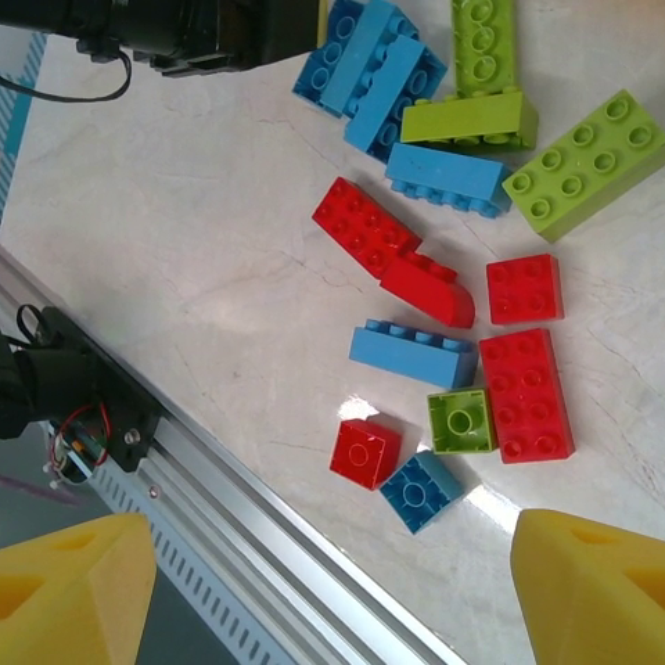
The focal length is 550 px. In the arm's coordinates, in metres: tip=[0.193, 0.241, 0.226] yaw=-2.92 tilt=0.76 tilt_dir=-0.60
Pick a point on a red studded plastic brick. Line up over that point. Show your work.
Red studded plastic brick: at (532, 430)
Going straight down, the gripper lands at: (557, 429)
Gap right in the picture ≈ -0.011 m
Gap up in the picture ≈ -0.001 m
Picture right, in the arm's axes = (cos(yaw), sin(yaw)) = (cos(-2.92), sin(-2.92)) = (-0.976, -0.220)
Picture up, in the arm's axes = (-sin(yaw), cos(yaw)) = (0.220, -0.976)
Move = gap right × picture right + gap up × picture up = -0.011 × (-0.976, -0.220) + (-0.001) × (0.220, -0.976) = (0.011, 0.003) m
Target = tip + move = (0.193, 0.241) + (0.011, 0.003) = (0.204, 0.244) m
Distance to move = √(0.011² + 0.003²) = 0.011 m
Lined up to begin with (within 0.02 m)? 0.011 < 0.02, so yes
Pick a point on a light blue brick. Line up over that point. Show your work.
Light blue brick: at (406, 352)
Going straight down, the gripper lands at: (557, 429)
Gap right in the picture ≈ -0.071 m
Gap up in the picture ≈ 0.039 m
Picture right, in the arm's axes = (cos(yaw), sin(yaw)) = (cos(-2.92), sin(-2.92)) = (-0.976, -0.220)
Picture up, in the arm's axes = (-sin(yaw), cos(yaw)) = (0.220, -0.976)
Move = gap right × picture right + gap up × picture up = -0.071 × (-0.976, -0.220) + 0.039 × (0.220, -0.976) = (0.078, -0.022) m
Target = tip + move = (0.193, 0.241) + (0.078, -0.022) = (0.271, 0.219) m
Distance to move = √(0.078² + (-0.022)²) = 0.081 m
Lined up to begin with (within 0.02 m)? 0.081 ≥ 0.02, so no
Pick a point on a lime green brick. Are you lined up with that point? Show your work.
Lime green brick: at (619, 146)
Going straight down, the gripper lands at: (557, 429)
Gap right in the picture ≈ 0.033 m
Gap up in the picture ≈ 0.126 m
Picture right, in the arm's axes = (cos(yaw), sin(yaw)) = (cos(-2.92), sin(-2.92)) = (-0.976, -0.220)
Picture up, in the arm's axes = (-sin(yaw), cos(yaw)) = (0.220, -0.976)
Move = gap right × picture right + gap up × picture up = 0.033 × (-0.976, -0.220) + 0.126 × (0.220, -0.976) = (-0.004, -0.130) m
Target = tip + move = (0.193, 0.241) + (-0.004, -0.130) = (0.189, 0.111) m
Distance to move = √((-0.004)² + (-0.130)²) = 0.130 m
Lined up (within 0.02 m)? 0.130 ≥ 0.02, so no
